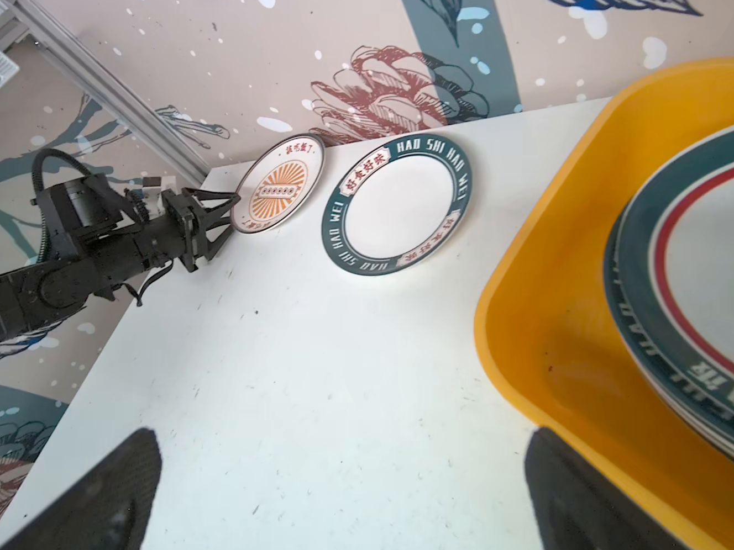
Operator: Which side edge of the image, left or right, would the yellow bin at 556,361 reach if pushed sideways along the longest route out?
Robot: Left
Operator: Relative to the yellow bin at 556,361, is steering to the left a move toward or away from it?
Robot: Away from
